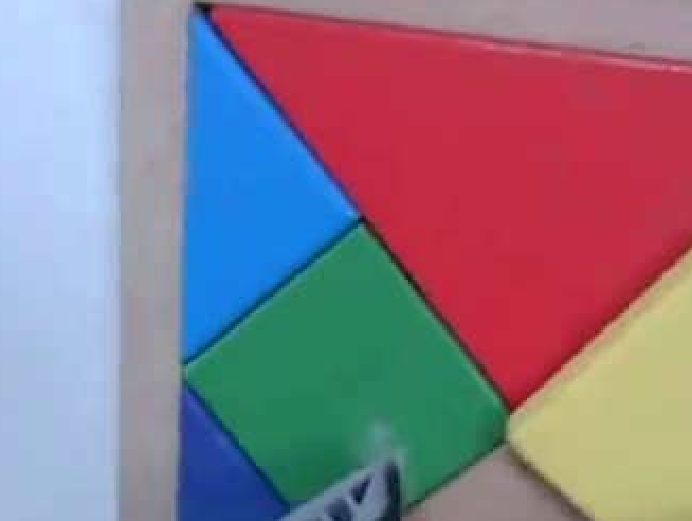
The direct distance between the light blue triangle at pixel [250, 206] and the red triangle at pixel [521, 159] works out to 4 centimetres.
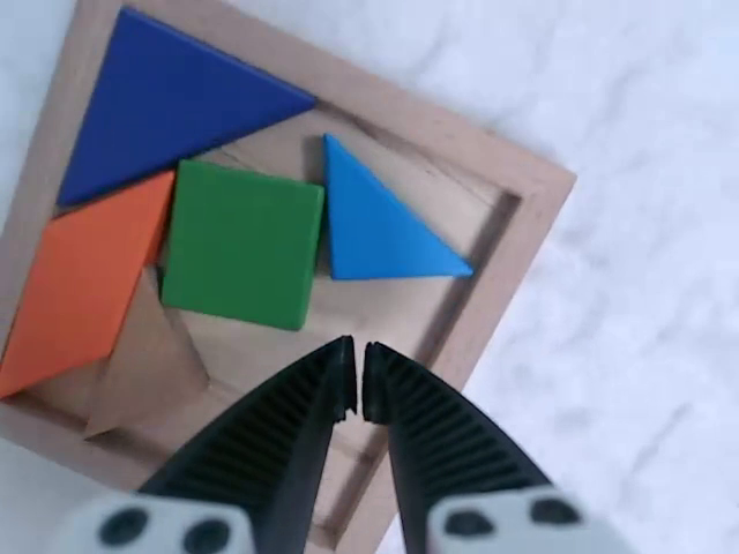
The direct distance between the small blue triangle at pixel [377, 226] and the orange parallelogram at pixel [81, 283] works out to 8 centimetres.
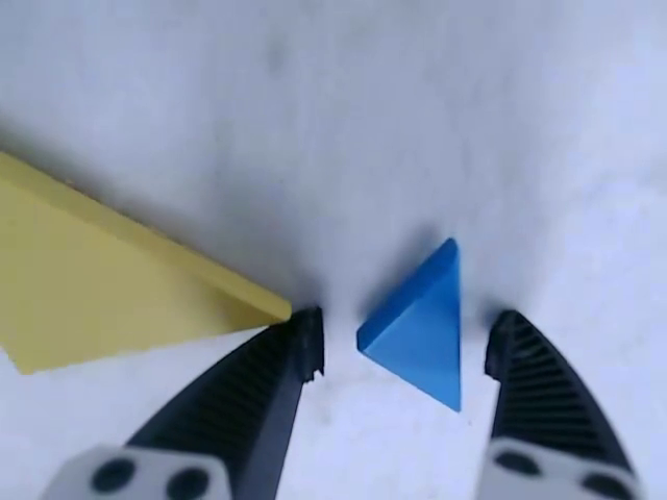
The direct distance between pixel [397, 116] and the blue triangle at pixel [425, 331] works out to 6 centimetres.
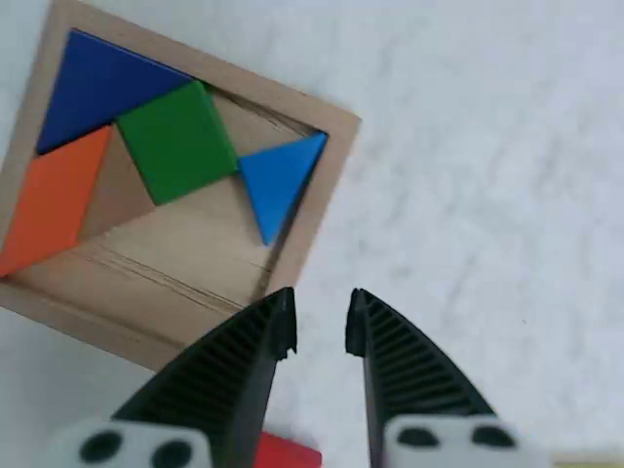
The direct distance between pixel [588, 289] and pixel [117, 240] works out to 19 centimetres.
